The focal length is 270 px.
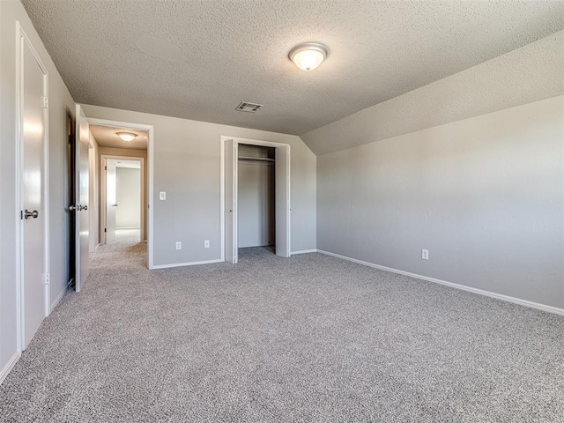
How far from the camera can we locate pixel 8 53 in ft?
5.17

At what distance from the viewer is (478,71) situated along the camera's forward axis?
251 centimetres

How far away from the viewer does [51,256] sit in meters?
2.44

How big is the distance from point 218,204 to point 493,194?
3664 millimetres

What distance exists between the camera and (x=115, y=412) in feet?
4.08

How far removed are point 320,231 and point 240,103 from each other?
113 inches

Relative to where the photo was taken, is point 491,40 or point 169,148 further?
point 169,148

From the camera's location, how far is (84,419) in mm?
1207

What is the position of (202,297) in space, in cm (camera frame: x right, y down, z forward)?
(-83, 90, 281)

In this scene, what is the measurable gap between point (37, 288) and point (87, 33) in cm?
199

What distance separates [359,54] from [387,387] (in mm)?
2437

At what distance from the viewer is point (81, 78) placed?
2811 mm

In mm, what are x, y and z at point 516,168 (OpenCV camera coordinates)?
(2327, -423, 2670)

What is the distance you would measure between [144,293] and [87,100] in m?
2.55

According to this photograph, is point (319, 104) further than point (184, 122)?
No

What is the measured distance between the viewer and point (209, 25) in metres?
1.95

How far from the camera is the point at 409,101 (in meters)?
3.19

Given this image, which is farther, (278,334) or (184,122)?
(184,122)

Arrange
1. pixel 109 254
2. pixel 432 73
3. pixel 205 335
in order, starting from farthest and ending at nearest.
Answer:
1. pixel 109 254
2. pixel 432 73
3. pixel 205 335

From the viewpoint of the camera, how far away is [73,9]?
5.91 feet

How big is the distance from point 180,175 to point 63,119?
5.06ft

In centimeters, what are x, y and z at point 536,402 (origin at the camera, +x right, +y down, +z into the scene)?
(127, 95, 135)

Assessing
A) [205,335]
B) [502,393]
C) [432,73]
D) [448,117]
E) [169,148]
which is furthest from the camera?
[169,148]
